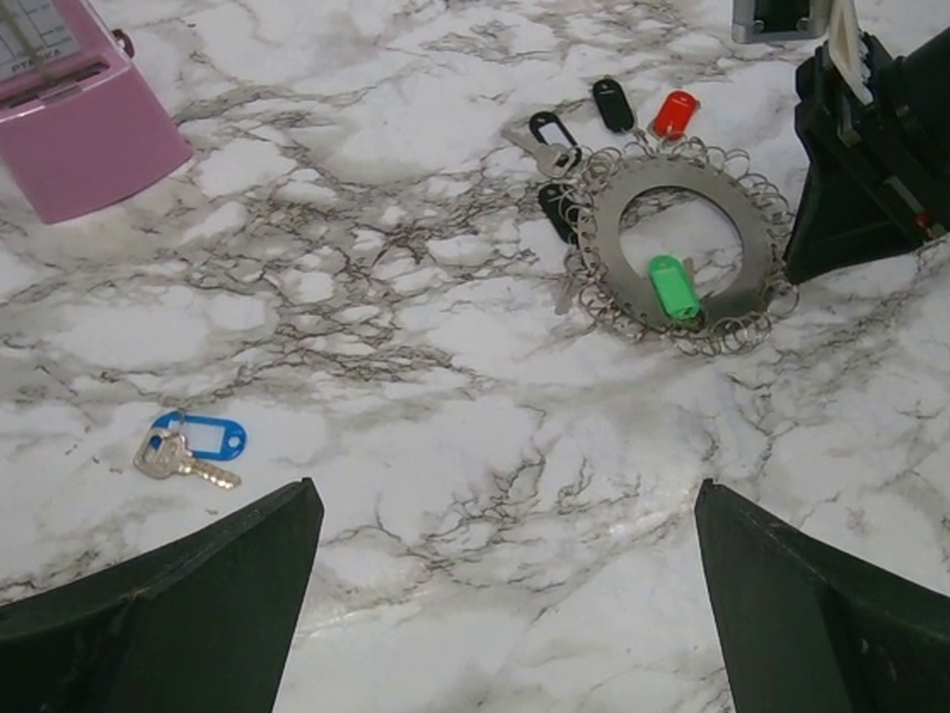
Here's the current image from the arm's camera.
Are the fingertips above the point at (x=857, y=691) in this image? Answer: yes
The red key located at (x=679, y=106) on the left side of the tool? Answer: no
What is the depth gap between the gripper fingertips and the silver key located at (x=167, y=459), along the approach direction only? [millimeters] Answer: 123
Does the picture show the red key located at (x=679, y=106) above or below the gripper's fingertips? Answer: above
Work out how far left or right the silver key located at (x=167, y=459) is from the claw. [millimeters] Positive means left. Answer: +184
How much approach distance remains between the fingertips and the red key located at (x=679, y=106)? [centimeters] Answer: 39.2
